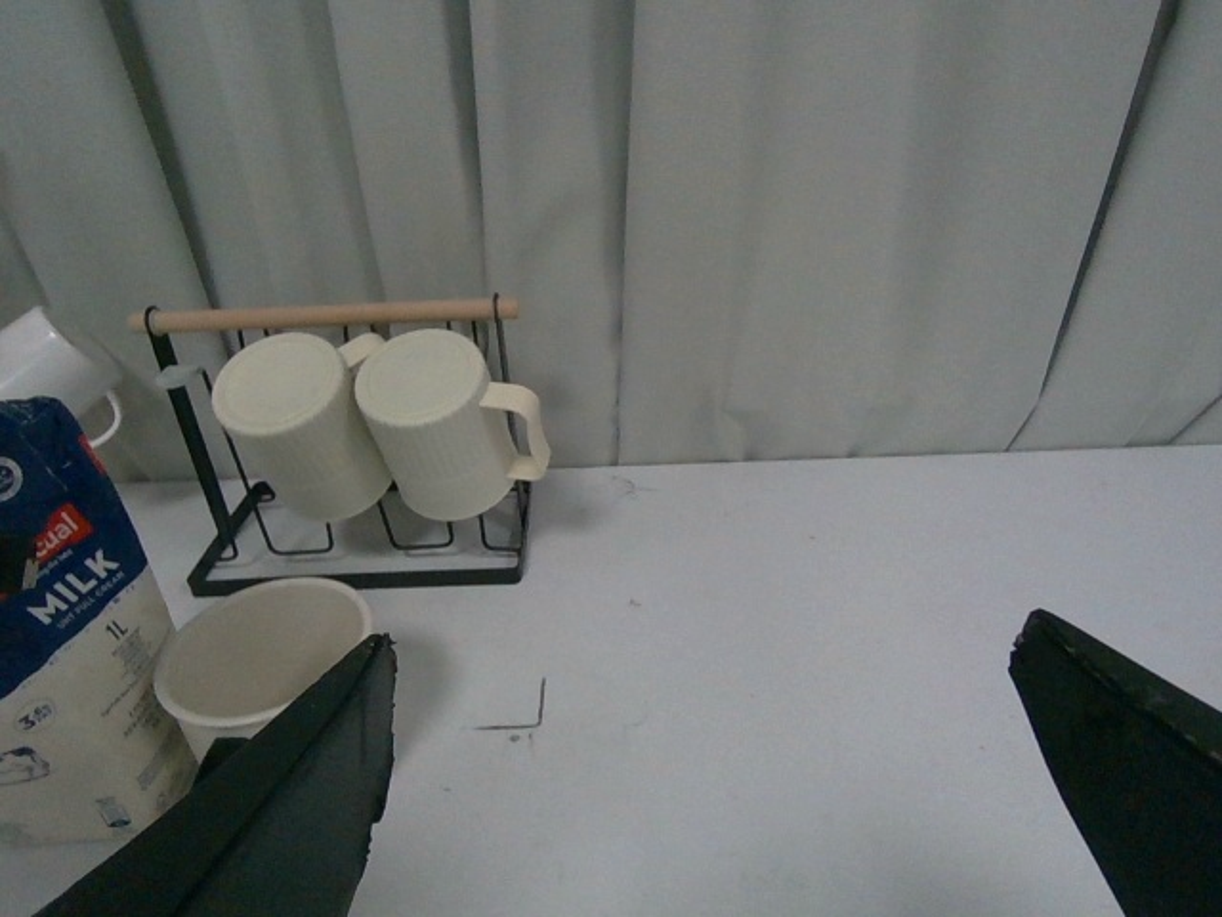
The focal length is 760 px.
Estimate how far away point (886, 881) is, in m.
0.337
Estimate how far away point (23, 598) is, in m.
0.279
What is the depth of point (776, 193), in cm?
50.8
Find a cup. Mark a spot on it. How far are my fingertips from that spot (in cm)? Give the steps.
Where the fingertips would meet: pixel (671, 638), depth ≈ 10.0 cm
Cup: pixel (239, 663), depth ≈ 38.8 cm
Ahead = object depth − fingertip depth = 38.8 − 10.0 = 28.8 cm
Right of the fingertips ≈ -19.9 cm
Down from the fingertips ≈ 7.8 cm
Distance = √(ahead² + right² + down²) = √(28.8² + (-19.9)² + 7.8²) = 35.9 cm
